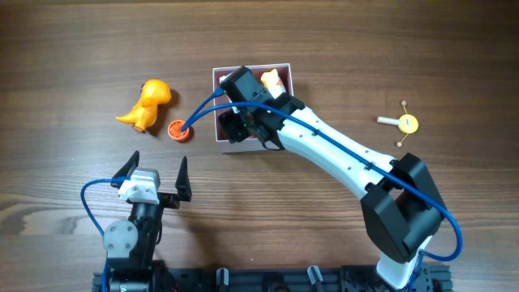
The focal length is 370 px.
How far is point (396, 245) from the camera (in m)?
0.460
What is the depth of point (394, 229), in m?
0.454
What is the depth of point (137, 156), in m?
0.753
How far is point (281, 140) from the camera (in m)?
0.584
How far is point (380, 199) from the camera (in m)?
0.442
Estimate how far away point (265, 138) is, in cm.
59.4
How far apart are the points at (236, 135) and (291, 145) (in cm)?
20.8
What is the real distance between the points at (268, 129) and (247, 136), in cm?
17.8
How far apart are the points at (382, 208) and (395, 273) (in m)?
0.248
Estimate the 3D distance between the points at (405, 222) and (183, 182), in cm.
40.4
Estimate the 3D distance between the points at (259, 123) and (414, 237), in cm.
27.9
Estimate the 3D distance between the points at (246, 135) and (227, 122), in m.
0.047
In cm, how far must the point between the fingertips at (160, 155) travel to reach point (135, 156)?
4.9
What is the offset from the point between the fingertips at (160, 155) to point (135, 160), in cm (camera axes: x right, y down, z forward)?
-5.1, 1.0, -0.1
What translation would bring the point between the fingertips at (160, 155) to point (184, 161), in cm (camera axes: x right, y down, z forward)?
5.1, 1.1, -1.5
